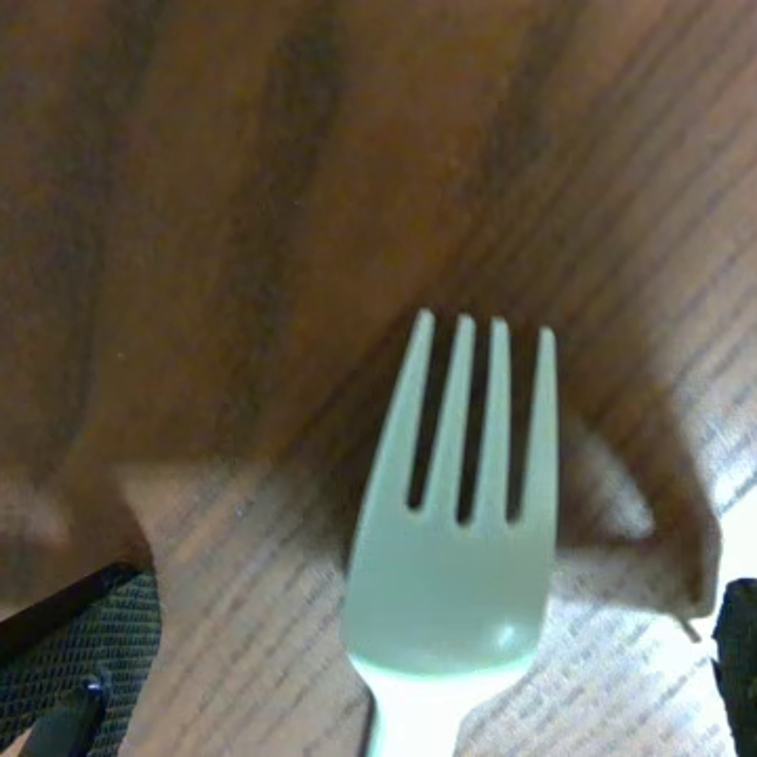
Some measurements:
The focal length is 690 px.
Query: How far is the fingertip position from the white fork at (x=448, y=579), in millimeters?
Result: 14 mm
